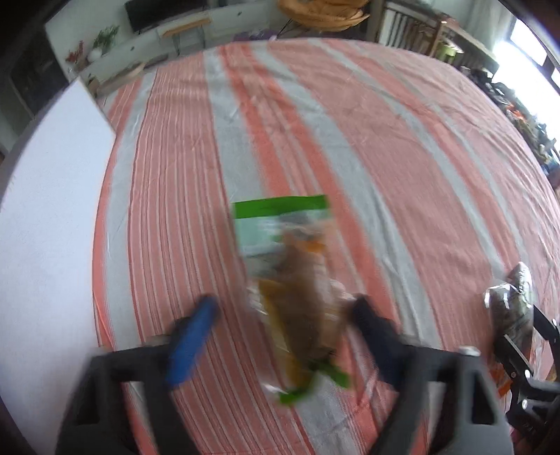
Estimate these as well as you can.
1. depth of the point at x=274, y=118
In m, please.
0.172
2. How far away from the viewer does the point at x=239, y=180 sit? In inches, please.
5.8
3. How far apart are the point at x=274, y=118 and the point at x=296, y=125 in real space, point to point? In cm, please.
2.2
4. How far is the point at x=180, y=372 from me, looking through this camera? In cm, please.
6.5
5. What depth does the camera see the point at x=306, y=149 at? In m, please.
0.158
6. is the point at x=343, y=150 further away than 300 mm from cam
No.
